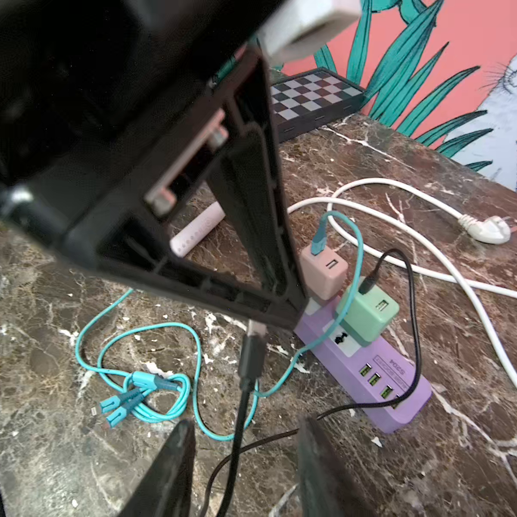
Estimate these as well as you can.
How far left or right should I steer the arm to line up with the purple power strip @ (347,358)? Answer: right: 3.5 in
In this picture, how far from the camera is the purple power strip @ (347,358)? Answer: around 10.1 in
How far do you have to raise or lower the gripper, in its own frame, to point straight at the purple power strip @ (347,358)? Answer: down: 3.7 in
